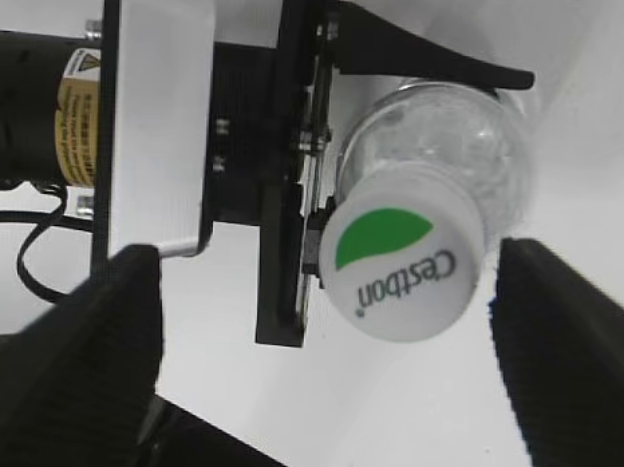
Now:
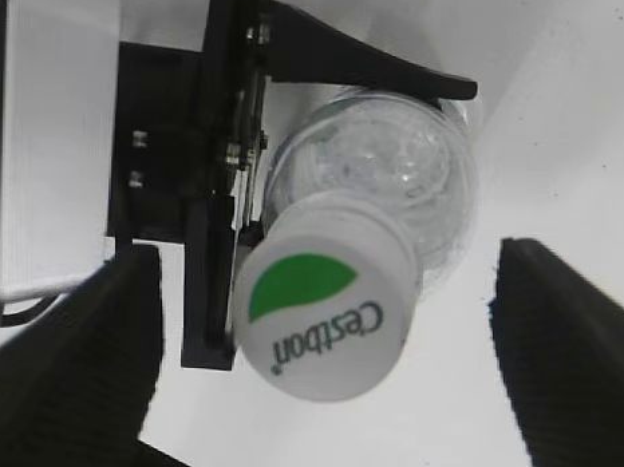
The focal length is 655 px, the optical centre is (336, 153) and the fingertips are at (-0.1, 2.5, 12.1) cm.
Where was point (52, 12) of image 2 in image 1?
[159, 8]
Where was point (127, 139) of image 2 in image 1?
[213, 127]
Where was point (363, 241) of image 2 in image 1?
[436, 198]
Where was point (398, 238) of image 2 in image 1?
[466, 200]
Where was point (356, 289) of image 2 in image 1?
[431, 238]
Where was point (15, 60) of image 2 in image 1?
[126, 51]
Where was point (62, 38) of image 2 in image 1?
[166, 31]
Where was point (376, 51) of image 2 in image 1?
[436, 46]
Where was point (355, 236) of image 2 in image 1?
[429, 194]
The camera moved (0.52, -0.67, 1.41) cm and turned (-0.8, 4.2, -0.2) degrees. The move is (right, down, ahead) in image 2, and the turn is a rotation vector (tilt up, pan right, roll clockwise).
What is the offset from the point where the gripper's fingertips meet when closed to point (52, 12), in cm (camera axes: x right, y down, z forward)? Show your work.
In image 1: (159, 8)
Lens distortion: small
With the camera's turn undone = (159, 8) rotated by (0.8, -4.2, 0.2) degrees = (106, -6)
Shift in x = 106 - 52 = 54 px
Pixels from centre = 106 - 336 = -230 px
Depth = (focal length × move right - pixels from centre × move ahead) / shift = (655 × 0.52 - (-230) × 1.41) / 54 = (340.6 - (-324.3)) / 54 = 664.9 / 54 = 12.3 cm
Right of the camera = (x - centre x) × depth / focal length = (52 - 336) × 12.3 / 655 = -5.3 cm
Down from the camera = (y - centre y) × depth / focal length = (12 - 153) × 12.3 / 655 = -2.6 cm
Offset = (right, down, depth) - fingertips = (-5.3, -2.6, 12.3) - (-0.1, 2.5, 12.1) = (-5.2, -5.1, 0.2) cm
Would the fingertips close on that exact spot? no
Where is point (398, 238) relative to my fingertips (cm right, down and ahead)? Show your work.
In image 1: (466, 200)
Lens distortion: small
With the camera's turn undone = (466, 200) rotated by (0.8, -4.2, 0.2) degrees = (416, 191)
Shift in y = 191 - 238 = -47 px
Pixels from centre = 191 - 153 = 38 px
Depth = (focal length × move down - pixels from centre × move ahead) / shift = (655 × (-0.67) - 38 × 1.41) / (-47) = (-438.85 - 53.58) / (-47) = -492.43 / (-47) = 10.5 cm
Right of the camera = (x - centre x) × depth / focal length = (398 - 336) × 10.5 / 655 = 1.0 cm
Down from the camera = (y - centre y) × depth / focal length = (238 - 153) × 10.5 / 655 = 1.4 cm
Offset = (right, down, depth) - fingertips = (1.0, 1.4, 10.5) - (-0.1, 2.5, 12.1) = (1.1, -1.1, -1.6) cm
Would the fingertips close on that exact spot? maybe
